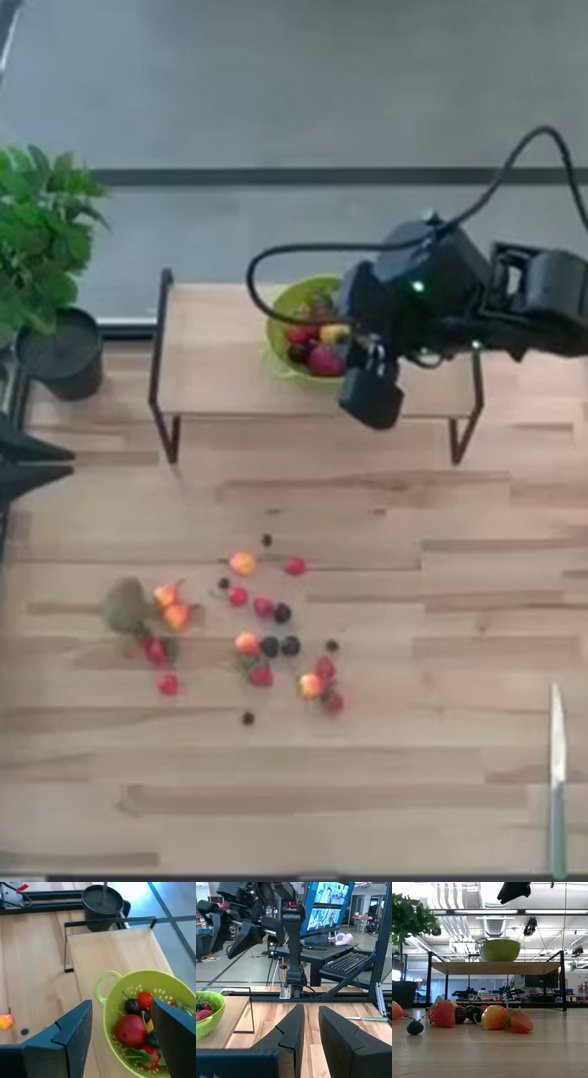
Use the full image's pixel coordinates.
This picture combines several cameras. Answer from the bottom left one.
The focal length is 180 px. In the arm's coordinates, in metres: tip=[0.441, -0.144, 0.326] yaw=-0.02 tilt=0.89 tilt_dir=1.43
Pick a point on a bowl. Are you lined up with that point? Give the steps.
Bowl: pixel (115, 1006)
Spot straight below the gripper: (90, 1062)
Offset right in the image ≈ 0.025 m
Offset up in the image ≈ 0.067 m
Image right, in the arm's axes = (cos(yaw), sin(yaw)) = (cos(-0.02), sin(-0.02)) = (1.000, -0.020)
Image up, in the arm's axes = (-sin(yaw), cos(yaw)) = (0.020, 1.000)
Move = offset right * image right + offset up * image up = 0.025 * (1.000, -0.020) + 0.067 * (0.020, 1.000) = (0.026, 0.067) m
Target = tip + move = (0.441, -0.144) + (0.026, 0.067) = (0.467, -0.077) m
Length of the move = sqrt(0.026^2 + 0.067^2) = 0.072 m
Lined up (within 0.02 m)? 0.072 >= 0.02, so no
